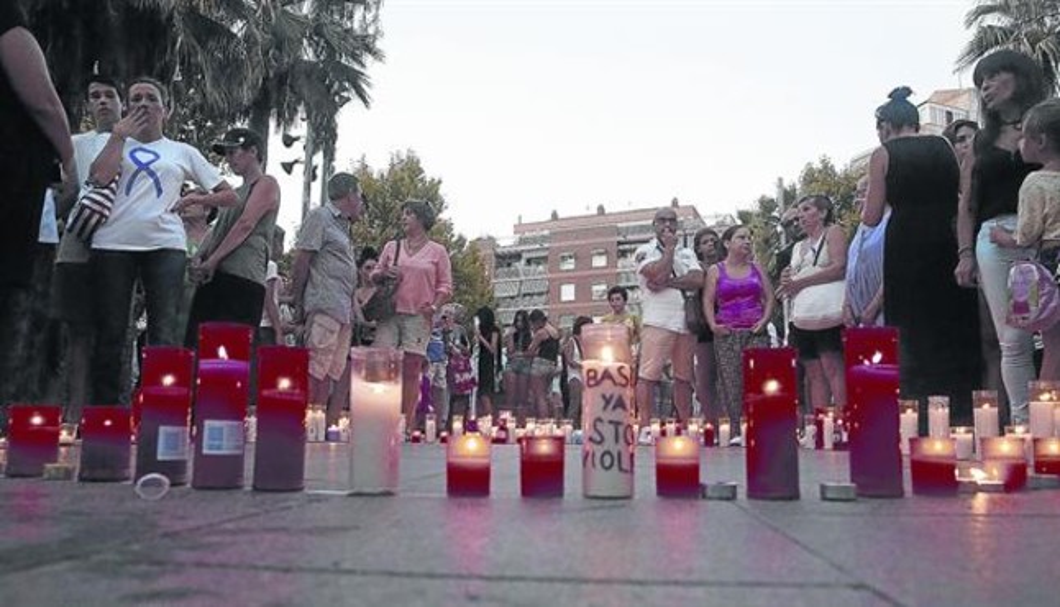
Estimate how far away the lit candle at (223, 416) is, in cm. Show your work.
Edge pixels: (222, 358), (216, 489)
Real span ≈ 32.0 cm
Span in the image = sqrt((222 - 216)^2 + (489 - 358)^2) = 131 px
Focal length ≈ 1010 px
Depth = focal length * real span / span in the image = 1010 * 32.0 / 131 = 246.7 cm
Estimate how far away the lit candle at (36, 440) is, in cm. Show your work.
Edge pixels: (32, 404), (32, 477)
Real span ≈ 20.9 cm
Span in the image = 477 - 404 = 73 px
Depth = focal length * real span / span in the image = 1010 * 20.9 / 73 = 289.2 cm
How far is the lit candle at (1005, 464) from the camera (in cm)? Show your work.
Edge pixels: (1005, 435), (1005, 491)
Real span ≈ 14.5 cm
Span in the image = 491 - 435 = 56 px
Depth = focal length * real span / span in the image = 1010 * 14.5 / 56 = 261.5 cm
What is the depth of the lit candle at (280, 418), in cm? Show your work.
Edge pixels: (284, 345), (278, 492)
Real span ≈ 35.1 cm
Span in the image = sqrt((284 - 278)^2 + (492 - 345)^2) = 147 px
Depth = focal length * real span / span in the image = 1010 * 35.1 / 147 = 241.2 cm
